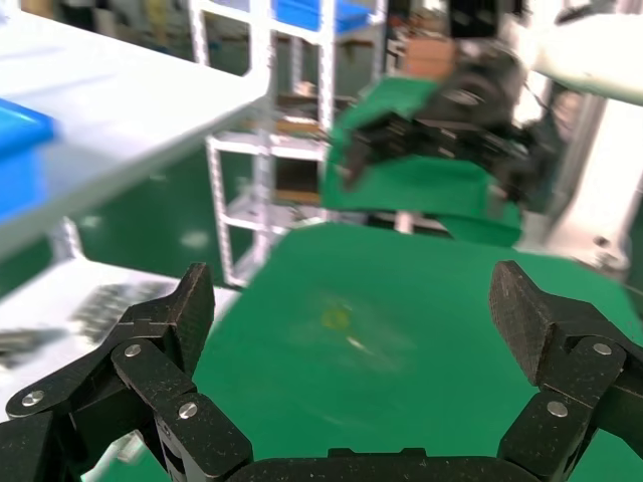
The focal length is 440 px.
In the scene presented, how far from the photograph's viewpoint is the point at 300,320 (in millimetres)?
609

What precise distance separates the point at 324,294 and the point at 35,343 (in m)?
0.477

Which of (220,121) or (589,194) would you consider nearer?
(220,121)

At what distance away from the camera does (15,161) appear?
28.9cm

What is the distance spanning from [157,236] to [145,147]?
203.0 centimetres

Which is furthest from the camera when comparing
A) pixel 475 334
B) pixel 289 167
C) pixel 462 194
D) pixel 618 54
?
pixel 289 167

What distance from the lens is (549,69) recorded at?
480mm

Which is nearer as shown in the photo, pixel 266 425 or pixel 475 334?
pixel 266 425

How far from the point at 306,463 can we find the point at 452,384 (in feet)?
1.638

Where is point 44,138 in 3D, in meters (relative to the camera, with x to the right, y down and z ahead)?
(-0.193, -0.072, 0.303)

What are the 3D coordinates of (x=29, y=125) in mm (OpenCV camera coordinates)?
(-201, -80, 299)

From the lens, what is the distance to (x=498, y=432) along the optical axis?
46.8cm

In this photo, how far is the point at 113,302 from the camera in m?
0.781

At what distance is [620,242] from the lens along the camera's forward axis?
1566 mm

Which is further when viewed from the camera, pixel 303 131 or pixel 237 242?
pixel 237 242

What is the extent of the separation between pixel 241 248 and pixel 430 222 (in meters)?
0.978

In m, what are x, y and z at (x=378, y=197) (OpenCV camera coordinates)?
(0.170, -0.131, 1.319)

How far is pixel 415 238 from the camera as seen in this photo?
80.5 cm

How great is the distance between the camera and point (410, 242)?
793mm

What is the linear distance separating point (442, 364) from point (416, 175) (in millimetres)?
811

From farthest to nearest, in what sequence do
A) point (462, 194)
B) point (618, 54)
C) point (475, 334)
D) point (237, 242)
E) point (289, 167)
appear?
point (237, 242)
point (289, 167)
point (462, 194)
point (475, 334)
point (618, 54)

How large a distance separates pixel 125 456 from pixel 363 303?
359 millimetres

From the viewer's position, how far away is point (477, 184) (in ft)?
4.123
